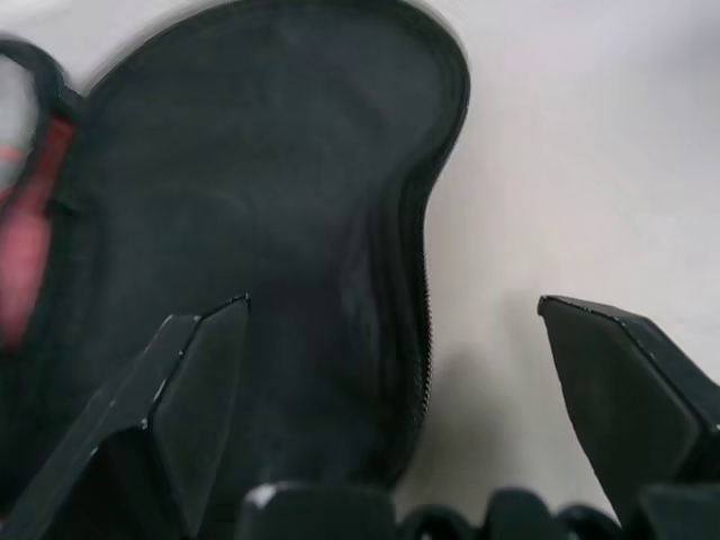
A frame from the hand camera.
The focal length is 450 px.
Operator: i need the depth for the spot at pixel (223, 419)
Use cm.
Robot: The depth of the spot at pixel (223, 419) is 8.2 centimeters.
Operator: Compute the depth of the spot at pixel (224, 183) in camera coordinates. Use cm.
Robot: Relative to the camera, the spot at pixel (224, 183) sits at a depth of 18.2 centimeters.
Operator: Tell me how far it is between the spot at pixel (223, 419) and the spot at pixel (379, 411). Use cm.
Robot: The spot at pixel (223, 419) and the spot at pixel (379, 411) sit about 4.9 centimeters from each other.
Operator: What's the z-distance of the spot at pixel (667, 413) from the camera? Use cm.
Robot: In this image, the depth of the spot at pixel (667, 413) is roughly 6.3 centimeters.
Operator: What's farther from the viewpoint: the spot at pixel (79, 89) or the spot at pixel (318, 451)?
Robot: Of the spot at pixel (79, 89) and the spot at pixel (318, 451), the more remote from the camera is the spot at pixel (79, 89).
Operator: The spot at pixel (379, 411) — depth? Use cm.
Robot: The photo places the spot at pixel (379, 411) at a depth of 11.9 centimeters.
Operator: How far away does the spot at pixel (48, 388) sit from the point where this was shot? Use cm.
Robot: In camera coordinates, the spot at pixel (48, 388) has a depth of 15.3 centimeters.
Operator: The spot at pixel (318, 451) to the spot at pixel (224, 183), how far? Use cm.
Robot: Measured in 3D, the distance from the spot at pixel (318, 451) to the spot at pixel (224, 183) is 11.7 centimeters.
